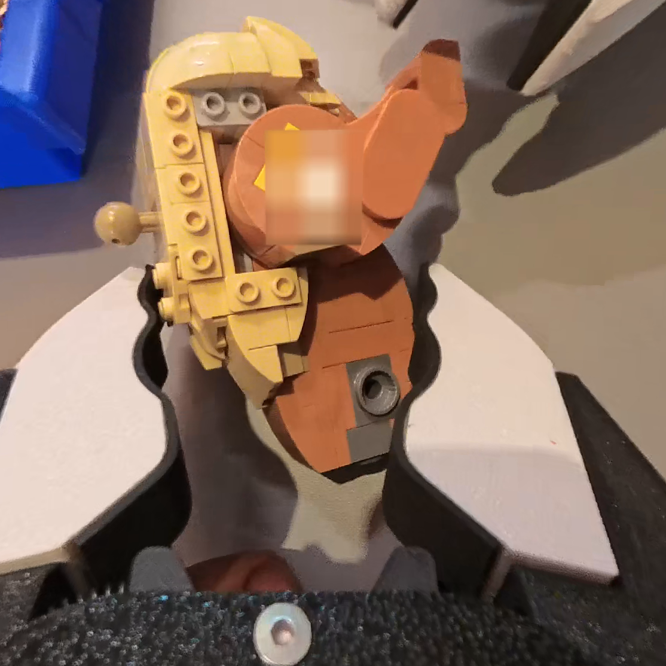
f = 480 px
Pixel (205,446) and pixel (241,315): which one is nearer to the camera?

Of pixel (205,446) and pixel (241,315), the camera is closer to pixel (241,315).

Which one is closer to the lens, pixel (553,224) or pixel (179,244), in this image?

Between pixel (553,224) and pixel (179,244), the one closer to the camera is pixel (179,244).

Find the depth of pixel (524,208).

The camera sees pixel (524,208) at a depth of 15.6 cm.

